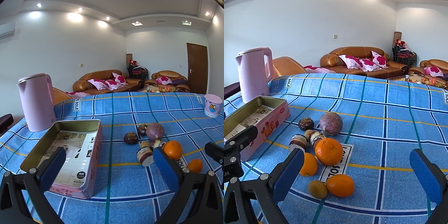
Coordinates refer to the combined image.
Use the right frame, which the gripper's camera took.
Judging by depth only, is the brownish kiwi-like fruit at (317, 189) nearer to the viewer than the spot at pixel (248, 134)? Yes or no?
no
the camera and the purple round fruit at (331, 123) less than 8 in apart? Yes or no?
no
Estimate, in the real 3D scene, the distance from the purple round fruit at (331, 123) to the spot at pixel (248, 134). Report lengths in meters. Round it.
I'd say 0.16 m.
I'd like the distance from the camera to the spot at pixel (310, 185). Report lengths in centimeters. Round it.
I'd estimate 15 cm.
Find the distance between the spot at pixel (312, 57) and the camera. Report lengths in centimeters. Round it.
238 cm, roughly.
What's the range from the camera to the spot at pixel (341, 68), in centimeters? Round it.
Close to 220 cm.
